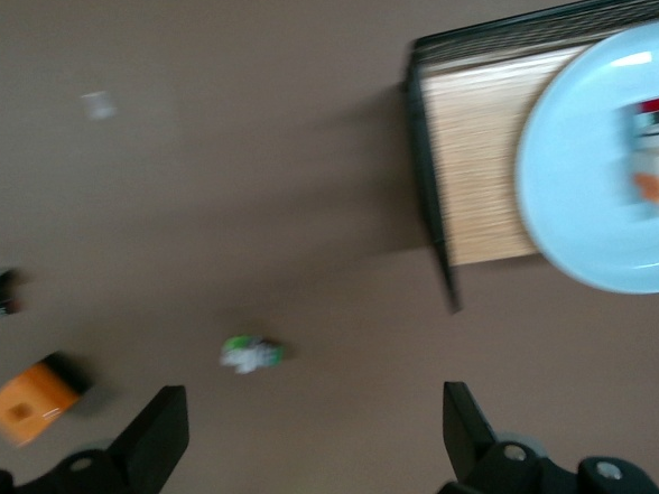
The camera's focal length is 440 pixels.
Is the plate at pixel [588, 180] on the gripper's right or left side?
Right.

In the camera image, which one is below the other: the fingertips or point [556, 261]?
The fingertips.

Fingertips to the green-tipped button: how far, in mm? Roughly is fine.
Roughly 392 millimeters.

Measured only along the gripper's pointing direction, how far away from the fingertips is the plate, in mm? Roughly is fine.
Roughly 149 millimeters.

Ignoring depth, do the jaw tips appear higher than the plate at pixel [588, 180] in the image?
No.

